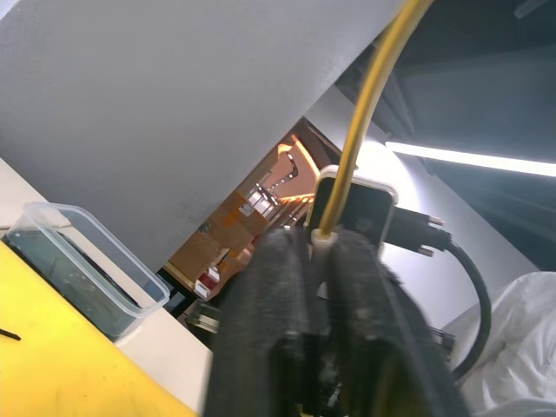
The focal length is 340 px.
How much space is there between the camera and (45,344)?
1.056ft

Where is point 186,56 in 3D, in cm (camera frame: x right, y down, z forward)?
(-21.1, -35.0, 79.3)

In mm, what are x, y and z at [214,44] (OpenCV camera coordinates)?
(-150, -385, 811)

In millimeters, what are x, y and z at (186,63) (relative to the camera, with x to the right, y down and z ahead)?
(-212, -334, 798)

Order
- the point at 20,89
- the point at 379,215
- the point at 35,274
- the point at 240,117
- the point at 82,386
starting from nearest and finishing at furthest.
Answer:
the point at 379,215, the point at 82,386, the point at 35,274, the point at 20,89, the point at 240,117

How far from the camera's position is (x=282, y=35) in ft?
2.904

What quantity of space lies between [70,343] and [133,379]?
7.7 cm

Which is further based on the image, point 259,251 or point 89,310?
point 89,310

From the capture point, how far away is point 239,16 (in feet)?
2.661

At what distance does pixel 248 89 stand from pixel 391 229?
805 mm

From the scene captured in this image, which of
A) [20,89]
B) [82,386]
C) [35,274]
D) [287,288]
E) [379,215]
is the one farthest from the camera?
[20,89]

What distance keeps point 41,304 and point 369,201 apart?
0.368m

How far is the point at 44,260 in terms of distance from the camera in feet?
1.359

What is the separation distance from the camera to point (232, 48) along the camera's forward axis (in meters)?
0.835

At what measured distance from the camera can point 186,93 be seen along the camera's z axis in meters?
0.822

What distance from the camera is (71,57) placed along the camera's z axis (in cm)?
70.4

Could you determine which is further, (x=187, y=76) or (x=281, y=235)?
(x=187, y=76)

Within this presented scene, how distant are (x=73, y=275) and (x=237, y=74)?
0.640m

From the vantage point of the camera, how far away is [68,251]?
41.3 centimetres

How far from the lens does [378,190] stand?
17.8cm

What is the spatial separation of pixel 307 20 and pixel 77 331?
87.5 centimetres

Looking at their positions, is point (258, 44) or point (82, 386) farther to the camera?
point (258, 44)
